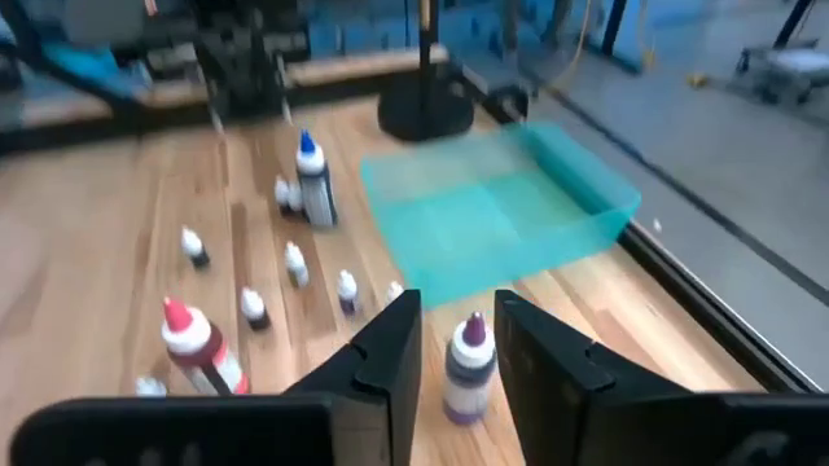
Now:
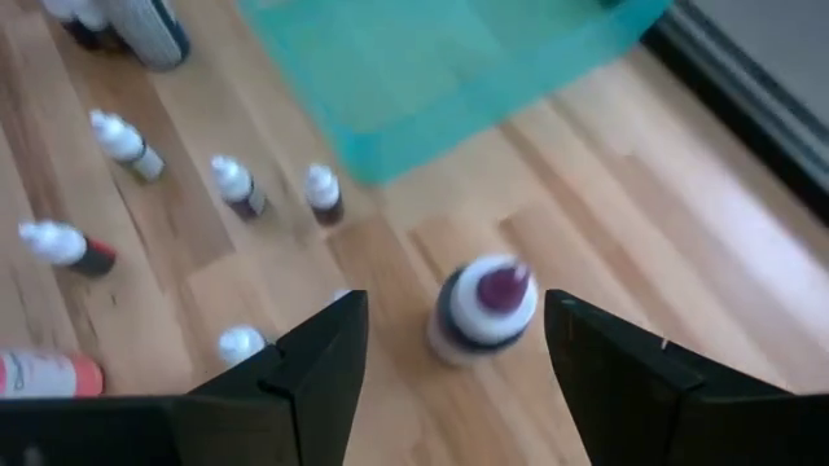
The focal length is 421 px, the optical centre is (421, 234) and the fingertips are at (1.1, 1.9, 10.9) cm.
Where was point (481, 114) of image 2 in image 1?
[499, 270]
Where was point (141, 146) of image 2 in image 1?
[303, 265]
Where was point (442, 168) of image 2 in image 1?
[472, 302]
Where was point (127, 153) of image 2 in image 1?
[296, 267]
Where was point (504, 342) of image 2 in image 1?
[479, 374]
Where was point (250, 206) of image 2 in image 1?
[352, 305]
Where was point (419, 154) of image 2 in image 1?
[457, 289]
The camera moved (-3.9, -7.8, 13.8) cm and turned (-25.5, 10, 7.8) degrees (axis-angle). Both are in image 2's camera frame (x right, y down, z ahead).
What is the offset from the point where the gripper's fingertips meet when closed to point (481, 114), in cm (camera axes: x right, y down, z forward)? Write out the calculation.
In image 1: (499, 270)
Lens distortion: small
With the camera's turn undone = (499, 270) rotated by (25.5, -10, -7.8) degrees = (417, 70)
Parallax in x = 417 - 481 = -64 px
Pixels from centre = 417 - 421 = -4 px
Depth = (focal length * move right - pixels from centre * move ahead) / parallax = (421 * (-3.9) - (-4) * 13.8) / (-64) = (-1641.9 - (-55.2)) / (-64) = -1586.7 / (-64) = 24.8 cm
Right of the camera = (x - centre x) * depth / focal length = (481 - 421) * 24.8 / 421 = 3.5 cm
Down from the camera = (y - centre y) * depth / focal length = (114 - 234) * 24.8 / 421 = -7.1 cm
Offset = (right, down, depth) - fingertips = (3.5, -7.1, 24.8) - (1.1, 1.9, 10.9) = (2.4, -9.0, 13.9) cm
Is that point where the fingertips would close? no
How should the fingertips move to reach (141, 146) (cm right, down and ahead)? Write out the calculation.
In image 1: (303, 265)
Lens distortion: small
With the camera's turn undone = (303, 265) rotated by (25.5, -10, -7.8) degrees = (200, 90)
Parallax in x = 200 - 141 = 59 px
Pixels from centre = 200 - 421 = -221 px
Depth = (focal length * move right - pixels from centre * move ahead) / parallax = (421 * (-3.9) - (-221) * 13.8) / 59 = (-1641.9 - (-3049.8)) / 59 = 1407.9 / 59 = 23.9 cm
Right of the camera ≈ -16.1 cm
Down from the camera ≈ -5.0 cm
Offset = (right, down, depth) - fingertips = (-16.1, -5.0, 23.9) - (1.1, 1.9, 10.9) = (-17.2, -6.9, 13.0) cm
Is that point where the fingertips would close? no
